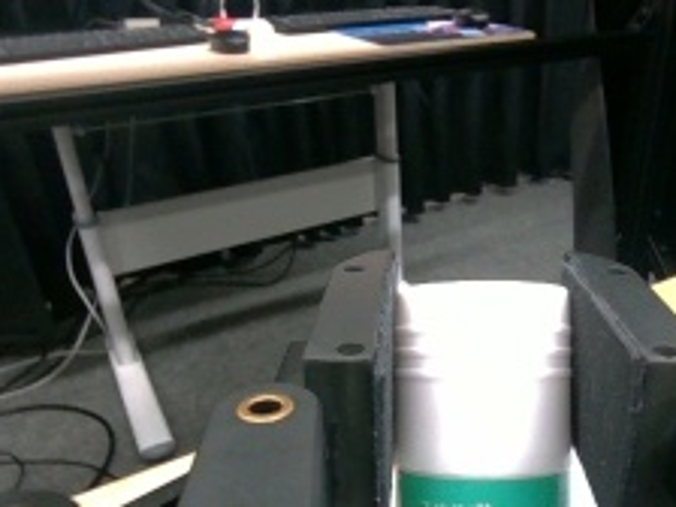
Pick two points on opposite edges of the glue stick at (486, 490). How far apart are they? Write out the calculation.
True size: about 2.4 cm
Endpoints: (399, 490), (565, 490)
Size in the image = 565 - 399 = 166 px
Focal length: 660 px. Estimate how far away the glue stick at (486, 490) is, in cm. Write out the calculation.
Distance from the camera = focal length * true size / size in the image = 660 * 2.4 / 166 = 9.5 cm
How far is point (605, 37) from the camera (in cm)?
122.0
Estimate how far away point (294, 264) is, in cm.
207.6
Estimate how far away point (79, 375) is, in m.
1.59
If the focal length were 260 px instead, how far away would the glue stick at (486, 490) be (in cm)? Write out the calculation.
Distance from the camera = focal length * true size / size in the image = 260 * 2.4 / 166 = 3.8 cm
